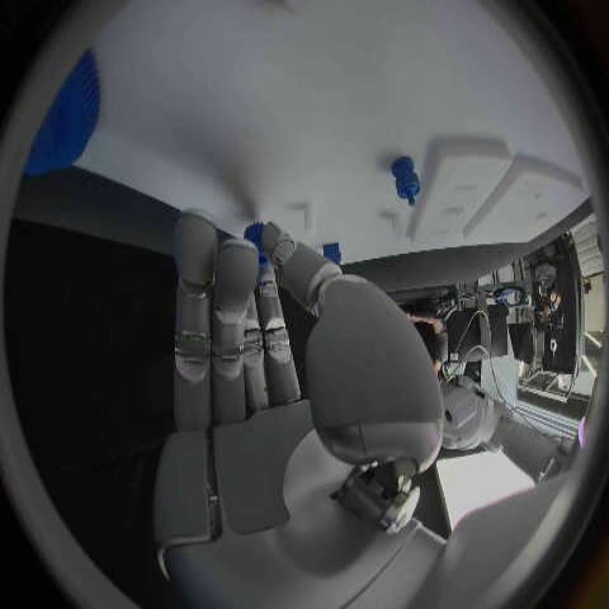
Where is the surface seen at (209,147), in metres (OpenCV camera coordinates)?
(-0.044, -0.061, 0.063)

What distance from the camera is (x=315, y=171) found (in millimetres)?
88

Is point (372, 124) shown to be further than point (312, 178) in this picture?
No

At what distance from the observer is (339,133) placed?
0.210 ft

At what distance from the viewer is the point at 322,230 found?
0.155m

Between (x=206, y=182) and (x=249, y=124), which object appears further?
(x=206, y=182)

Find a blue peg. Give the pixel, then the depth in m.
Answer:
(405, 178), 0.073 m

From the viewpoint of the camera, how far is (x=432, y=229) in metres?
0.133

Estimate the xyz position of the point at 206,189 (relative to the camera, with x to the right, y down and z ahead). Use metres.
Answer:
(-0.059, -0.058, 0.089)

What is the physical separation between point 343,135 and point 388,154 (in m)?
0.028

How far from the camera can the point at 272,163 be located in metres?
0.079

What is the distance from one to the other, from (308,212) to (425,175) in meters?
0.086

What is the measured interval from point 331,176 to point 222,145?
0.206 feet

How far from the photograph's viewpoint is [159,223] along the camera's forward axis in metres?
0.119

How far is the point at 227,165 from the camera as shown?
76 millimetres

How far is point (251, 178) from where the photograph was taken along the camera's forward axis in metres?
0.088

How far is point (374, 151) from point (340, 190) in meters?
0.034

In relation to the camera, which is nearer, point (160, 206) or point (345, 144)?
point (345, 144)
